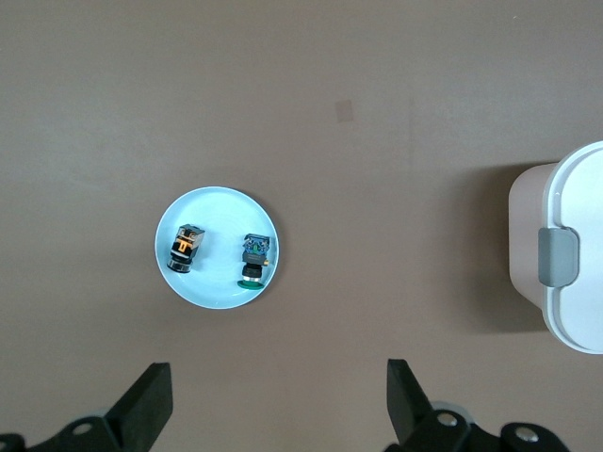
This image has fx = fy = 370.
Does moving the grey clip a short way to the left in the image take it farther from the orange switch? no
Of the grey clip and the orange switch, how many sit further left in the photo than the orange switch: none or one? none
